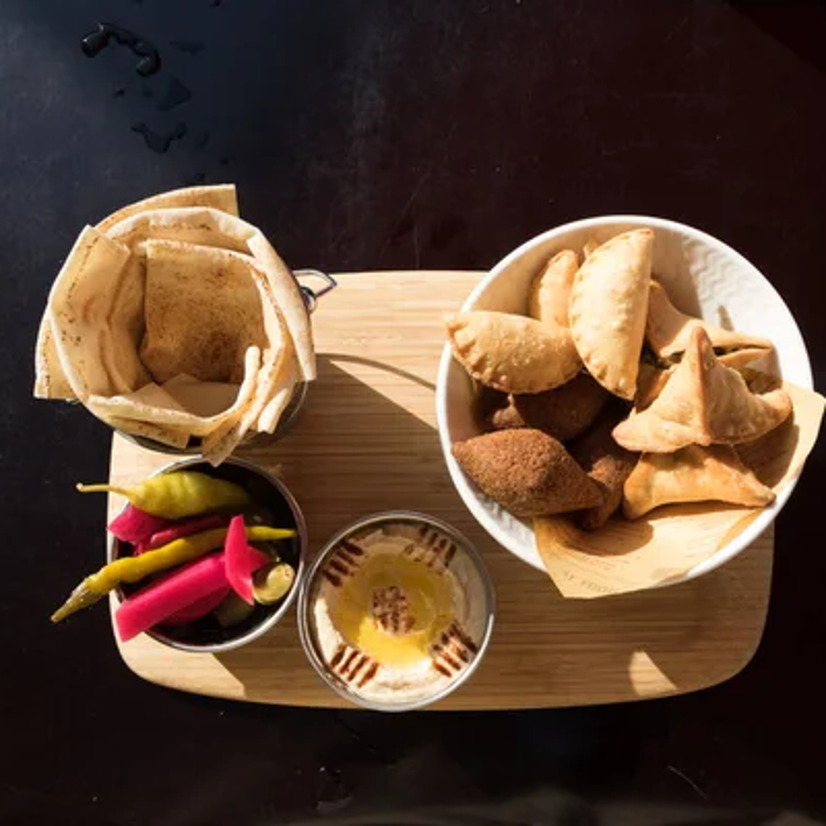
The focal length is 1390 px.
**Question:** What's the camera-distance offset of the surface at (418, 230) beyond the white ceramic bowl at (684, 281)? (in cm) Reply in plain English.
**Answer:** Seen from the camera, the surface at (418, 230) lies further off than the white ceramic bowl at (684, 281) by about 10.8 cm.

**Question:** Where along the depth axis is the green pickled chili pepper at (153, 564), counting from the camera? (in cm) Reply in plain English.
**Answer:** The depth of the green pickled chili pepper at (153, 564) is 61.5 cm.

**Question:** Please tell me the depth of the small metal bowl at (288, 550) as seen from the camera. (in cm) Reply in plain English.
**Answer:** The camera sees the small metal bowl at (288, 550) at a depth of 63.8 cm.

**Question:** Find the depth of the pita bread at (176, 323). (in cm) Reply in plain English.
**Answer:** The range from the camera to the pita bread at (176, 323) is 62.1 cm.

